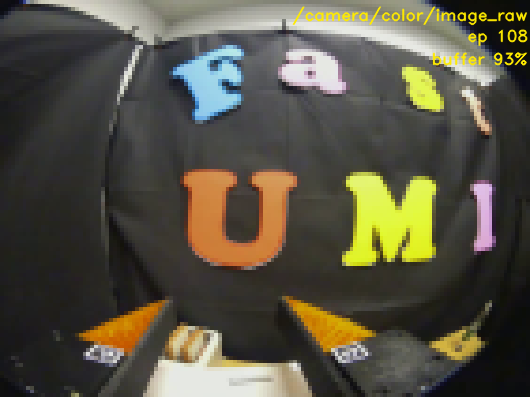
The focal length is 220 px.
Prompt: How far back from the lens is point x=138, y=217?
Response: 54 cm.

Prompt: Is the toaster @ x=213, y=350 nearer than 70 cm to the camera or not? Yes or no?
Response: Yes.

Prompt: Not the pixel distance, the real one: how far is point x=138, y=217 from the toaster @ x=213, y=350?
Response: 45 cm.

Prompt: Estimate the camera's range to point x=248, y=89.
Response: 59 cm.

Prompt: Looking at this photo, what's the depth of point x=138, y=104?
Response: 58 cm.

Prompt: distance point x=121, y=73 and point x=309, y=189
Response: 80 cm.

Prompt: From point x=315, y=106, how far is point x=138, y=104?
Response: 58 cm.

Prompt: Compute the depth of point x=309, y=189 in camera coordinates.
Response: 56 cm.

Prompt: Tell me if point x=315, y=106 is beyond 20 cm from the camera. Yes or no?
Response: Yes.

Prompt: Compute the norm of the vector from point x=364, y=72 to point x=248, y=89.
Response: 41 cm.

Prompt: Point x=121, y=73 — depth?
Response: 54 cm.

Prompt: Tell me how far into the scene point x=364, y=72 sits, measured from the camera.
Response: 56 cm.

